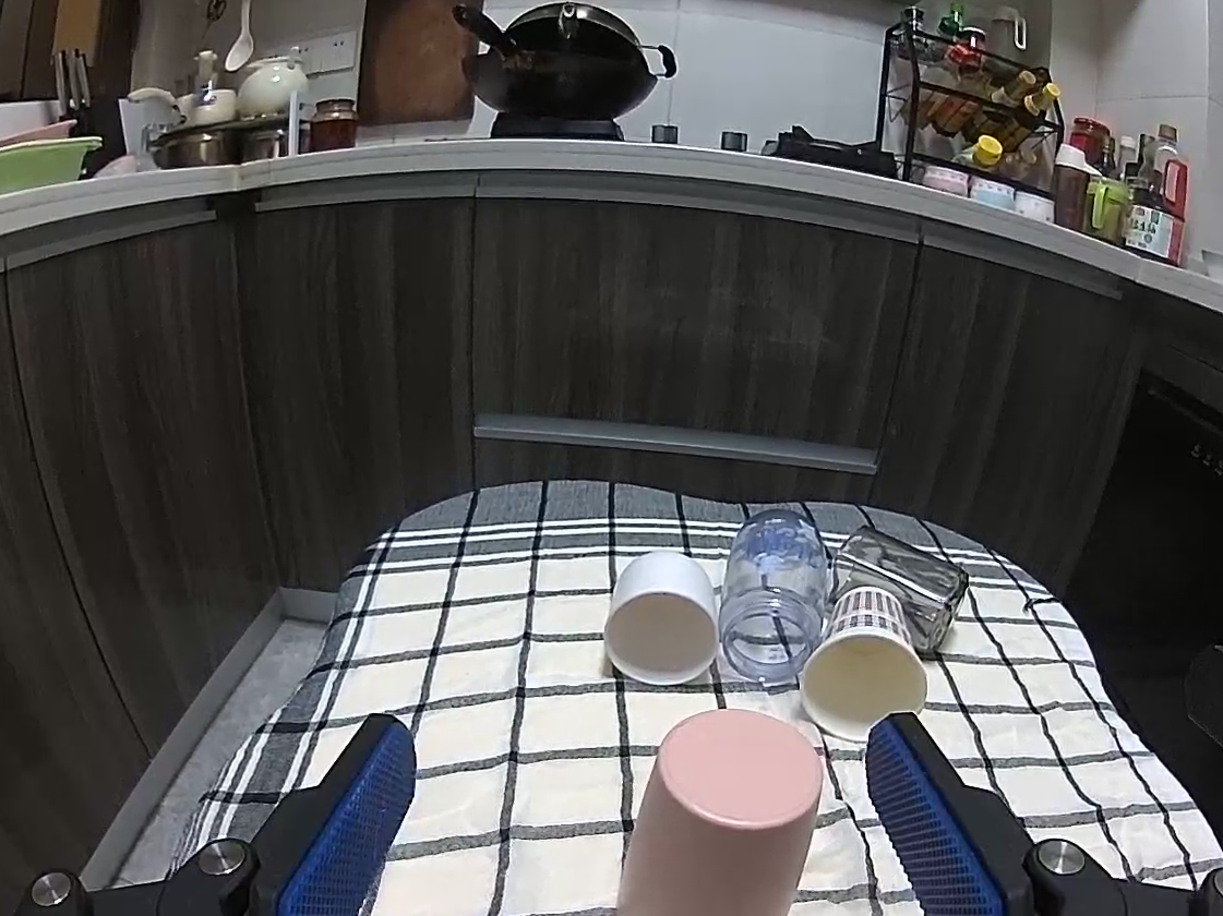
Query: Locate the patterned paper cup and estimate the distance from the camera (centimeters). If it isn't there, say "null".
Result: (866, 669), 36.3 cm
Query: Point to a pink cup. If it isn't there, say "null".
Result: (719, 852)
